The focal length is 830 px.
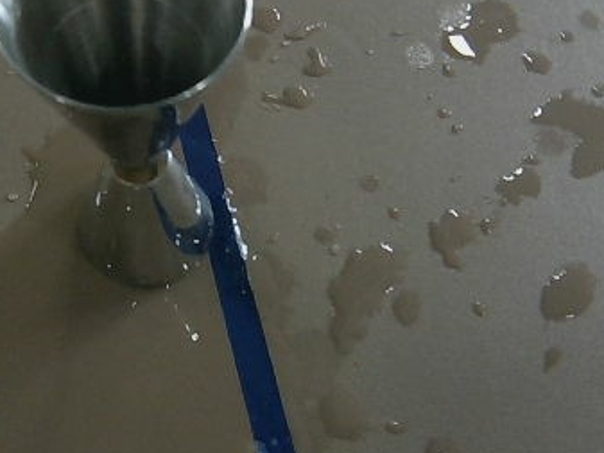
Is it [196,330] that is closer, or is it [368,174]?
[196,330]

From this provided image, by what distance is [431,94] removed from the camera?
28.5 centimetres

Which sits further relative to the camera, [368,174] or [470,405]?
[368,174]

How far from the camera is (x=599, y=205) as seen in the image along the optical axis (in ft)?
0.91

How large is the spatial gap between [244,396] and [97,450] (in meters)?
0.04

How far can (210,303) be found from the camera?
0.816 feet

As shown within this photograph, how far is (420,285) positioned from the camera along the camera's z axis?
260 mm

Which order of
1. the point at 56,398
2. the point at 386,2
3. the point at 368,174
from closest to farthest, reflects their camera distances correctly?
the point at 56,398, the point at 368,174, the point at 386,2

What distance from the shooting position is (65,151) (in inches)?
10.19

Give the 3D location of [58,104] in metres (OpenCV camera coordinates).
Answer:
(-0.043, -0.022, 0.145)

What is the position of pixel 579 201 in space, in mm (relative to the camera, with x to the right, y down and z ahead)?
(90, -8, 278)

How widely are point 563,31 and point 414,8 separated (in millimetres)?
53

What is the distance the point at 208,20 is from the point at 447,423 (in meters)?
0.14

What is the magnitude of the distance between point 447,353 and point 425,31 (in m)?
0.11

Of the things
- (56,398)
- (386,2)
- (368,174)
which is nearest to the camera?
(56,398)

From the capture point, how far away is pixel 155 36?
180 mm

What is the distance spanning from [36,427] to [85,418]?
0.044 ft

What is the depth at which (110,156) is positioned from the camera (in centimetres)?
18.6

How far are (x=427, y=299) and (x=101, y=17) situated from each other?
13.5 centimetres

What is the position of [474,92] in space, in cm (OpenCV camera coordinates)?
(5.8, -4.6, 28.7)

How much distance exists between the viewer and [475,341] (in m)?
0.26

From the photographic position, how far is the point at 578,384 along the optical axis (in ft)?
0.84

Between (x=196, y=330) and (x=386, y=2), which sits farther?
(x=386, y=2)
